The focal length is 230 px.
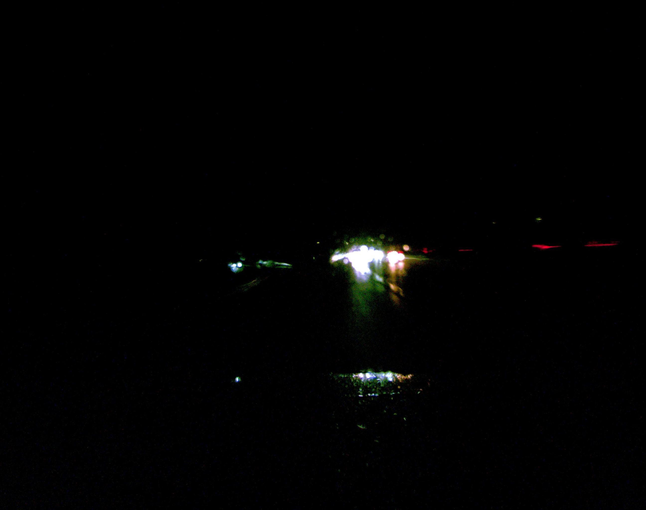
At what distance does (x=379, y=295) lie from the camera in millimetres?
8732

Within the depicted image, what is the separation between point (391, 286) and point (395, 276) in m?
4.67

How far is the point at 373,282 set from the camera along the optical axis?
12992 millimetres

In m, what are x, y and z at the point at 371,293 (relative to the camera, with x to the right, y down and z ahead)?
(1.92, 1.47, 9.27)

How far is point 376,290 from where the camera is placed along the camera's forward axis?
33.1ft

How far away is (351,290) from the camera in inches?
412

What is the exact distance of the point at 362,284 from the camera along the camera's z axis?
12.3m

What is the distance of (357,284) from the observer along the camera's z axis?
12.3 m

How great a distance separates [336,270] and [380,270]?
5464 millimetres

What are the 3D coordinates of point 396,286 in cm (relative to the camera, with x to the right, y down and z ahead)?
(339, 138, 1068)

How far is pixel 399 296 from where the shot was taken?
8396 mm

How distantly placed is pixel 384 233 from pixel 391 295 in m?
6.31

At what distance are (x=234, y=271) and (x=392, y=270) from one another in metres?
27.9

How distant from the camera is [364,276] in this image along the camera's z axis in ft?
52.1

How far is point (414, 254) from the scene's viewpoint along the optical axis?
47.1m

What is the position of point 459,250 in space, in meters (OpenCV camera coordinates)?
(18.63, -0.90, 31.24)

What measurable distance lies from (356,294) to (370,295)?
603 millimetres
